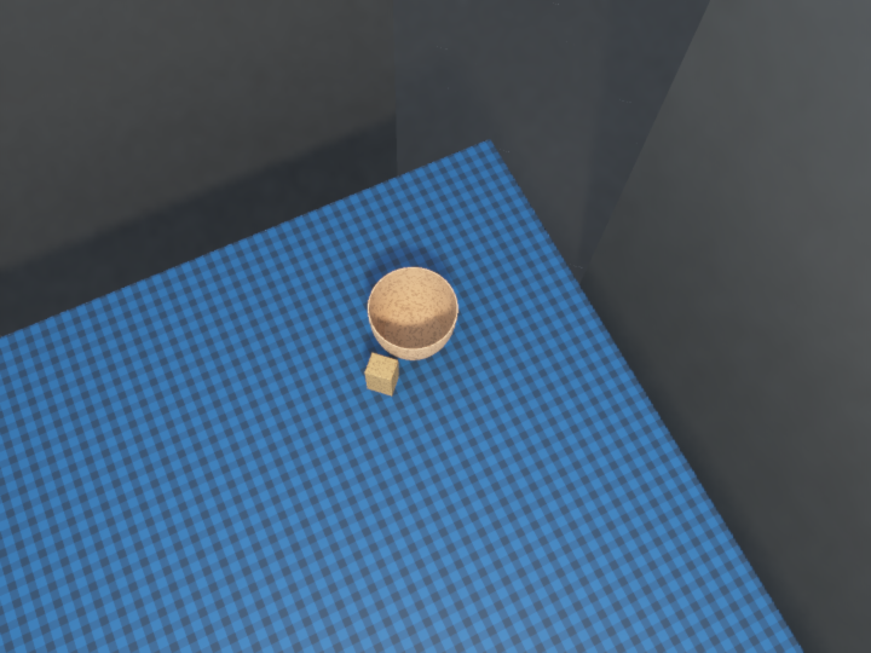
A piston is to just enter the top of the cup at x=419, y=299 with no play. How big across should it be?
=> ~9.3cm
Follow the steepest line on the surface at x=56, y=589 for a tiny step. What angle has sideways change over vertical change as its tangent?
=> ~90 degrees
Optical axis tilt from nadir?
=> ~22 degrees
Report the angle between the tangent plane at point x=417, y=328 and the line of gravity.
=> ~90 degrees
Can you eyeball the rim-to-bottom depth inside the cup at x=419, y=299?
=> ~6.7cm
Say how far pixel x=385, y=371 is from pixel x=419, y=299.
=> ~11.8cm
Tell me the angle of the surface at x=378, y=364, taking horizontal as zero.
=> ~0 degrees
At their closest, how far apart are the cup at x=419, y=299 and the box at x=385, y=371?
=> ~0.9cm
